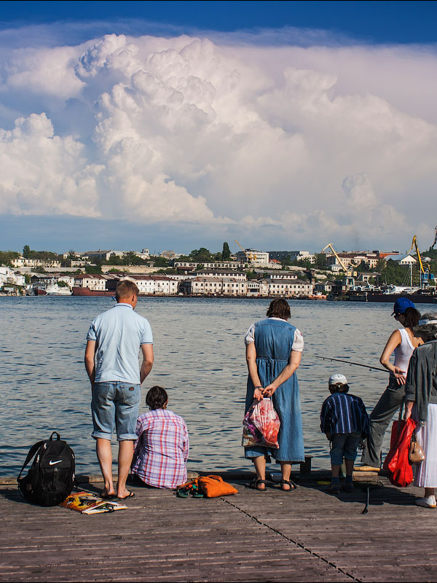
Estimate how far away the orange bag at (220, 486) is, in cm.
626.2
